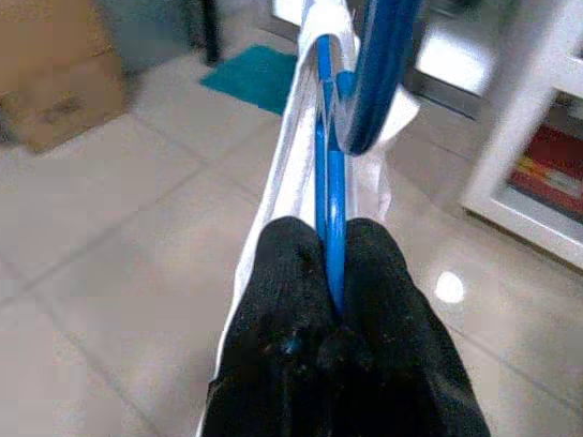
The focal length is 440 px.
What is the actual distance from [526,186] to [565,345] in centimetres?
38.5

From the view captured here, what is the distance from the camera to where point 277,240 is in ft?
0.265

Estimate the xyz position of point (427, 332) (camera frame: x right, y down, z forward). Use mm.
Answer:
(20, 17, 64)

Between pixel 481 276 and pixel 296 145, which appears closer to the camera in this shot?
pixel 296 145

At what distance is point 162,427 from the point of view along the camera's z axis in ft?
2.729

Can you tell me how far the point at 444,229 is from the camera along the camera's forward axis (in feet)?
3.635

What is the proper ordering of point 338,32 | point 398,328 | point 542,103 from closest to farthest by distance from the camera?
point 398,328 < point 338,32 < point 542,103

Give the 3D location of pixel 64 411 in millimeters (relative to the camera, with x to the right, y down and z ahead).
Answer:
(-437, 372, 844)

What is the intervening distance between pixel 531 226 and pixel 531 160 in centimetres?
16.7

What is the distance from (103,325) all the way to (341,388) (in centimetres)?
99.3

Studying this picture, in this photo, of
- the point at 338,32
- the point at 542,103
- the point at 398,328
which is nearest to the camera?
the point at 398,328

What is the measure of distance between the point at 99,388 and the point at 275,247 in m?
0.938

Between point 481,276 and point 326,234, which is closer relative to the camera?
point 326,234

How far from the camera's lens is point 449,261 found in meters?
1.047

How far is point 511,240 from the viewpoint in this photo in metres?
1.090

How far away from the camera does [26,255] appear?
1.050m

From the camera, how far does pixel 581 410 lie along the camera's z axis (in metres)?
0.859

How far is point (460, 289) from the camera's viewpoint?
0.999m

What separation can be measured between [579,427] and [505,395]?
0.456 ft

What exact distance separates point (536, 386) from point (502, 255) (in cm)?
30.6

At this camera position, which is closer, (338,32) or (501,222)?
(338,32)

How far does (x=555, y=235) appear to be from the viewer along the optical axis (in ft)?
3.243

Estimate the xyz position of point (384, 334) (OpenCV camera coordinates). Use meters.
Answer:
(0.014, 0.017, 0.064)
